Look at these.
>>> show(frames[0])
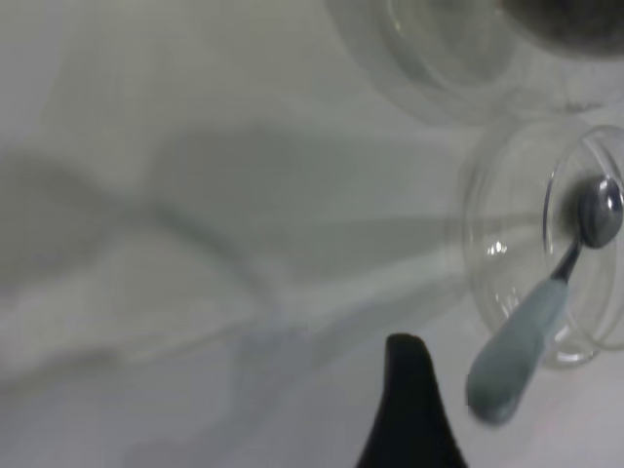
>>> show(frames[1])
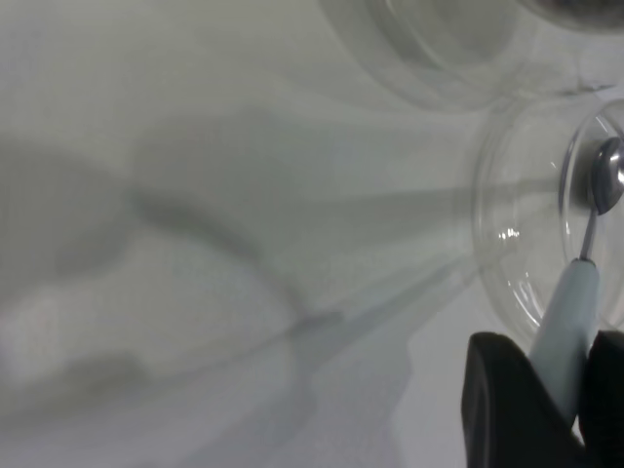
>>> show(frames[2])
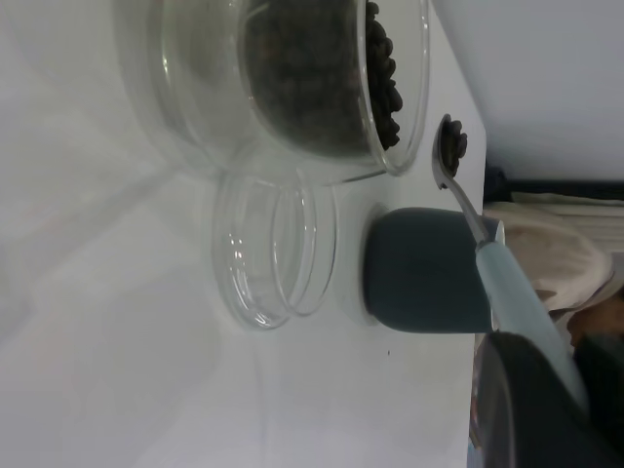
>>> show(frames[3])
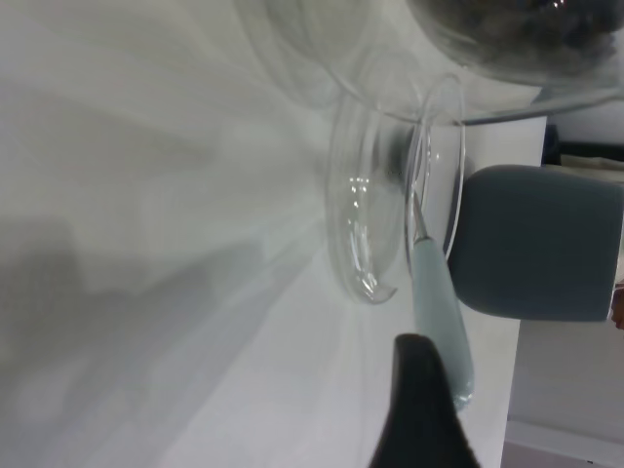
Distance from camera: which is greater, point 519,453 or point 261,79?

point 519,453

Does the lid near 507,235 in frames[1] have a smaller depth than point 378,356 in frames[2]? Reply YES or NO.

YES

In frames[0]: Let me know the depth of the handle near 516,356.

13.5 cm

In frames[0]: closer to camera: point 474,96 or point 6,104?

point 6,104

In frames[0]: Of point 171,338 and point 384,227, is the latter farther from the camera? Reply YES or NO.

YES

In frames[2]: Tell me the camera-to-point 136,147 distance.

20.4 cm

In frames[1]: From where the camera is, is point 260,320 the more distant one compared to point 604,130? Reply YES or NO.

NO

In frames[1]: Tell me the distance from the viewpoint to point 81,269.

11.9 cm

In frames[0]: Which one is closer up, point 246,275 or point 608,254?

point 246,275

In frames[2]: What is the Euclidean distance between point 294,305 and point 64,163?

16.9 cm

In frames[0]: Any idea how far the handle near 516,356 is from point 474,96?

10.4 cm

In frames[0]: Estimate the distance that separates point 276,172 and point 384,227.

4.0 cm

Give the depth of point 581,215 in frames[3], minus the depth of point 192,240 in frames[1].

19.1 cm

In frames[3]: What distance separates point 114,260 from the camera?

10.9 cm

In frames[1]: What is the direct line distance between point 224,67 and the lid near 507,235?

10.8 cm

